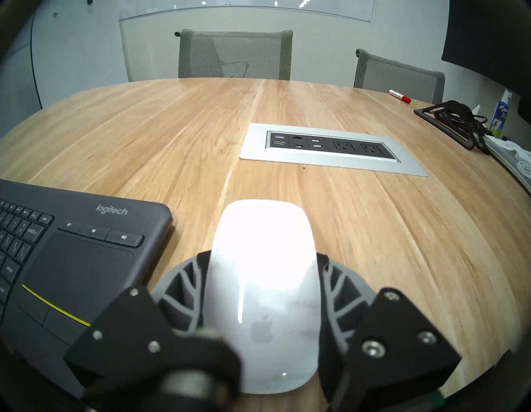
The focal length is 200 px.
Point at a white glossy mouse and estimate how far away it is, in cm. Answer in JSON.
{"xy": [264, 273], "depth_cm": 9.8}
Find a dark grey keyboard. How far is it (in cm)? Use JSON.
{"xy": [71, 259], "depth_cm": 10.5}
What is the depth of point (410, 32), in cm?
166.8
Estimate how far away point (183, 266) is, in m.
0.095
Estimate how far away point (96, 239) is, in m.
0.118
